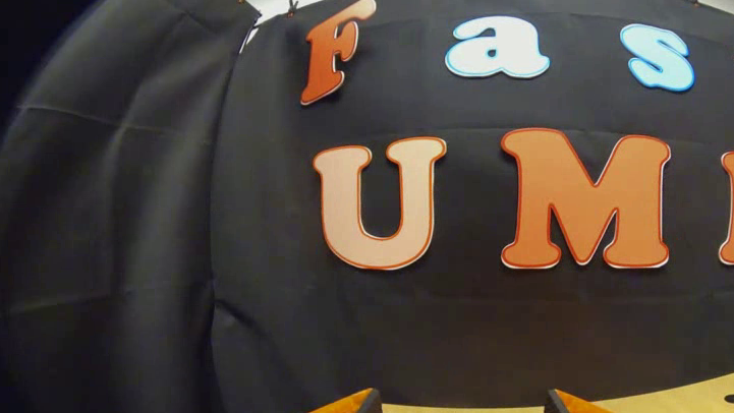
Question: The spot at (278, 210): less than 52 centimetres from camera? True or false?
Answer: false

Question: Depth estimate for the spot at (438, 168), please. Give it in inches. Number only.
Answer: 25.5

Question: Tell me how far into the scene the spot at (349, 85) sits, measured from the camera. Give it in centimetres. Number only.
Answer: 73.5

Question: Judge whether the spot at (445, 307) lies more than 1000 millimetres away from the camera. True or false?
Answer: false

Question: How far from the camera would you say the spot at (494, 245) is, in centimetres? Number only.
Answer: 60.2

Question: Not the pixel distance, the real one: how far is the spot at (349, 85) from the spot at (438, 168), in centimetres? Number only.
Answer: 32.1

